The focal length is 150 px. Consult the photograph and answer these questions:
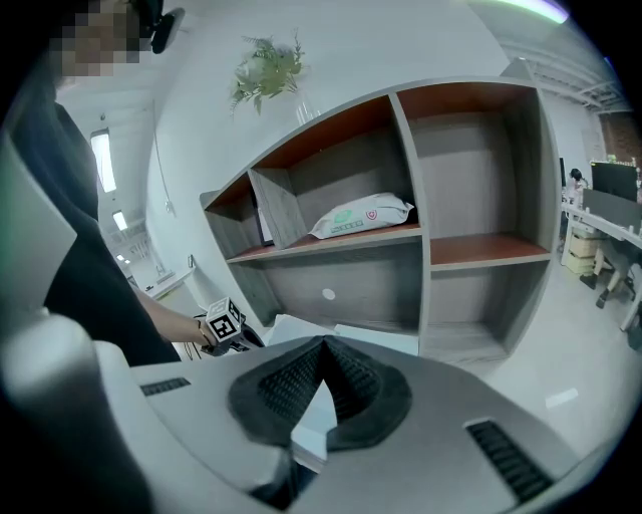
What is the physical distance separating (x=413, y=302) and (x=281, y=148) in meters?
0.51

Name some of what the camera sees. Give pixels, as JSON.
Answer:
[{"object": "plant", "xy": [266, 65]}]

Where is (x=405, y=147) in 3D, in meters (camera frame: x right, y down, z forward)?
(0.116, -0.158, 0.168)

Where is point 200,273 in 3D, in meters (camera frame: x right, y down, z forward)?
(-1.034, 0.120, 1.066)

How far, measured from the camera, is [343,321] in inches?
21.98

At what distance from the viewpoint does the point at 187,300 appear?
737mm

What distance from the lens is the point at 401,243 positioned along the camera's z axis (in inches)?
13.67

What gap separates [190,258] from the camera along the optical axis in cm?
101.7

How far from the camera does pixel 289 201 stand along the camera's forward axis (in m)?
0.40

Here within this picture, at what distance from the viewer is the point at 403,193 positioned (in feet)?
0.97

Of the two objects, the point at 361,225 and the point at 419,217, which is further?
the point at 361,225

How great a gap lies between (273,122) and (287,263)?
467 millimetres

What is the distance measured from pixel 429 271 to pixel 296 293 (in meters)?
0.51

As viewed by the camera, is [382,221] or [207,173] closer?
[382,221]

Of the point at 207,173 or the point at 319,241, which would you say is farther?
the point at 207,173

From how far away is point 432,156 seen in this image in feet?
0.77

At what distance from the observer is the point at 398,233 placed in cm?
22.4

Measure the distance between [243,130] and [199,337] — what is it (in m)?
0.63
